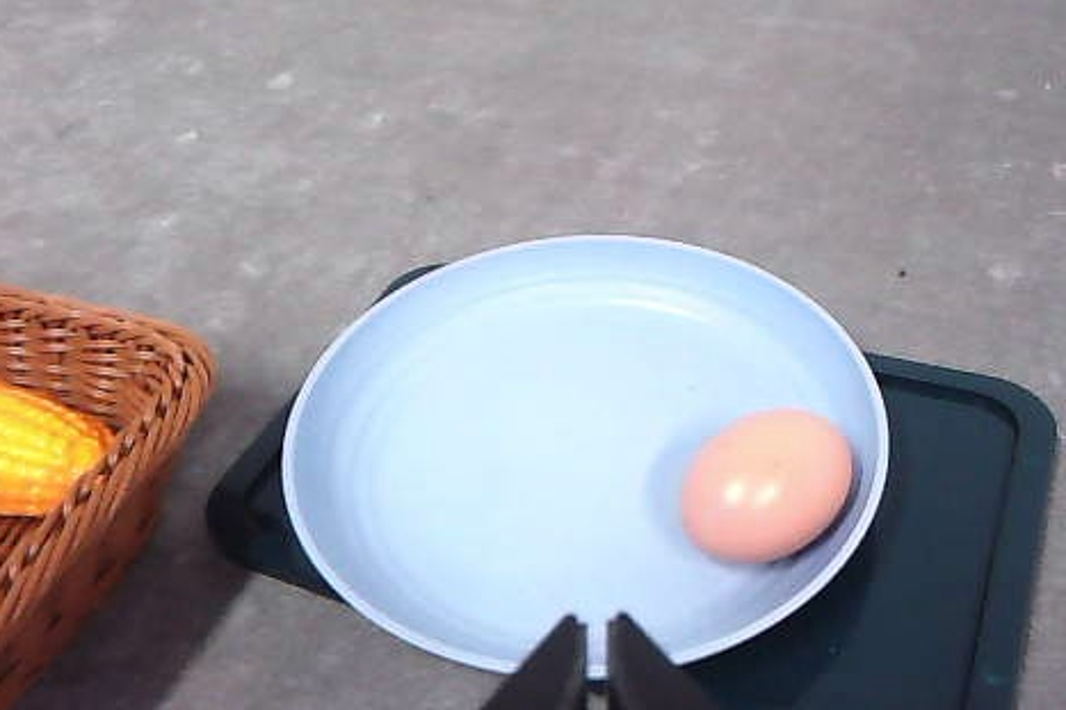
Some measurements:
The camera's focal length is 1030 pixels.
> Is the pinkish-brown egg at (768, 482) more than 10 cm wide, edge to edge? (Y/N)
N
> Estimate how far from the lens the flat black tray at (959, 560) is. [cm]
Roughly 32.4 cm.
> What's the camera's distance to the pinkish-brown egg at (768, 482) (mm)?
Somewhere near 301 mm.
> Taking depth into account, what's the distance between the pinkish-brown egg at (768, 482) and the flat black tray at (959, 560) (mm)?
My estimate is 73 mm.
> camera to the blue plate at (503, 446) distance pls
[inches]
Looks like 14.4 in.
